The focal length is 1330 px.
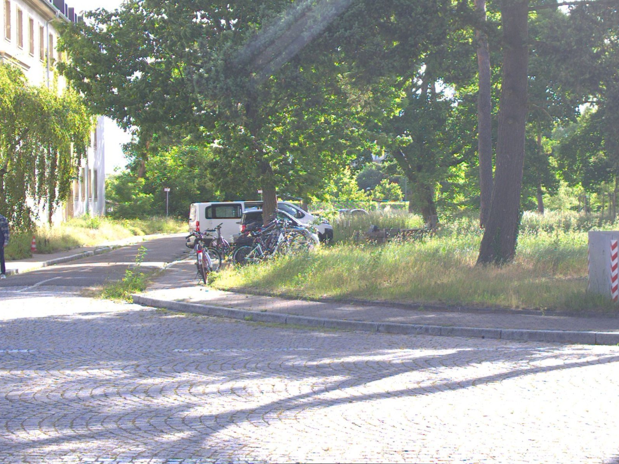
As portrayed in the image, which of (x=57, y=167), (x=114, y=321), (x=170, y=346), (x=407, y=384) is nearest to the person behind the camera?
(x=407, y=384)

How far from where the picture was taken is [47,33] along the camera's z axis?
67423 millimetres

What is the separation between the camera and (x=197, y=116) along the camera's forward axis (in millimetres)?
37575

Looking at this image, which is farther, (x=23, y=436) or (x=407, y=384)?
(x=407, y=384)

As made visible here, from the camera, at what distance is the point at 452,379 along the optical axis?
11384 millimetres

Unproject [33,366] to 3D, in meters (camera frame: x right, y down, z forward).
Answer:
(-2.63, 1.28, 12.67)

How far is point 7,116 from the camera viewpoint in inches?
1871

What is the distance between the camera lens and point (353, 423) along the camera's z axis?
9064 millimetres

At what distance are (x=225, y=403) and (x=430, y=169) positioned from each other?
161ft

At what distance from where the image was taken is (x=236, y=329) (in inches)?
665

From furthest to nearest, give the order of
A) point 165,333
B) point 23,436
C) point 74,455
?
point 165,333, point 23,436, point 74,455

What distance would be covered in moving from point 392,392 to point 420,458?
262cm

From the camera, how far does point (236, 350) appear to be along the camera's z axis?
553 inches

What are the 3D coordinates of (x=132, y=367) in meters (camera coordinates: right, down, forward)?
(-1.68, 1.28, 12.60)

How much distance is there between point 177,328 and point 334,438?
852cm

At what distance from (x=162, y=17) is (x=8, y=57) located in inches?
875

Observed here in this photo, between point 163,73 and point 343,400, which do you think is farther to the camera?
point 163,73

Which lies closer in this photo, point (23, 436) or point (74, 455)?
point (74, 455)

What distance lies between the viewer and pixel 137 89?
123 ft

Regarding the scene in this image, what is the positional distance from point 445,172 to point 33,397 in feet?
157

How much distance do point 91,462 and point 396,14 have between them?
577 inches

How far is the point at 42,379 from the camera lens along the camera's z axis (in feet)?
38.1

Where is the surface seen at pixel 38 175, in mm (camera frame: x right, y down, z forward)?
(-9668, -1991, 47424)
